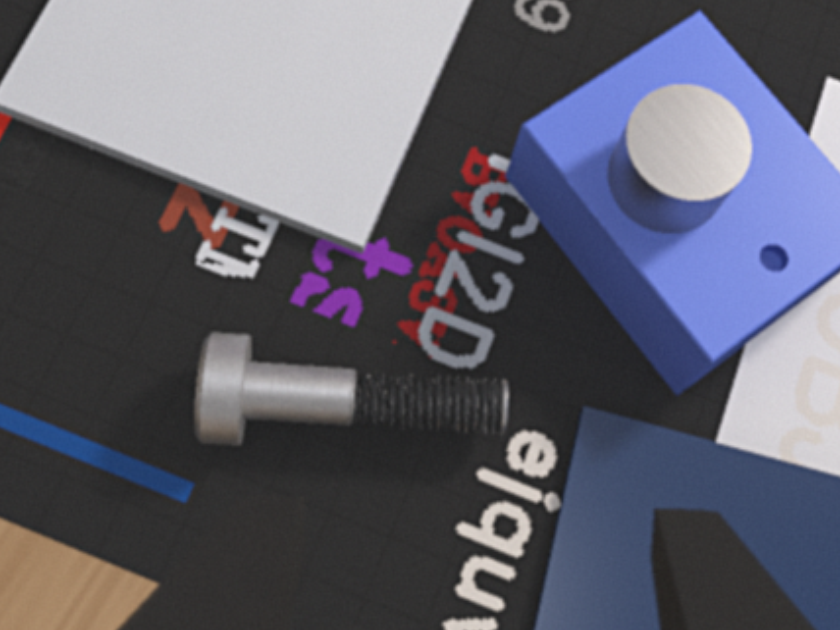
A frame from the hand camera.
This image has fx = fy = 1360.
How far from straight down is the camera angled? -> Roughly 17°
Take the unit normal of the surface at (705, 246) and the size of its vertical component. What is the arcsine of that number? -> Roughly 90°
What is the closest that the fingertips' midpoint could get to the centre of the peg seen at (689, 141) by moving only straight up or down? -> Roughly 11 centimetres
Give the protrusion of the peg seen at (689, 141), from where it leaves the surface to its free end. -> Roughly 2 centimetres
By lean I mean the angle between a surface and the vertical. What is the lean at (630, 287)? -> Roughly 0°
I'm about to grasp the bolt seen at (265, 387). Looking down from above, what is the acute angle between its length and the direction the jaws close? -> Roughly 1°
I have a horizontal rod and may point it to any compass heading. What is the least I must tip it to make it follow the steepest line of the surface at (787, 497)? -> Roughly 0°
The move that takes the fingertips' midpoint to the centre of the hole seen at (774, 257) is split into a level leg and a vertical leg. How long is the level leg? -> Roughly 11 centimetres
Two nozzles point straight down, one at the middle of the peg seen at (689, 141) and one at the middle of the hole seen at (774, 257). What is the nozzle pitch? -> Roughly 3 centimetres
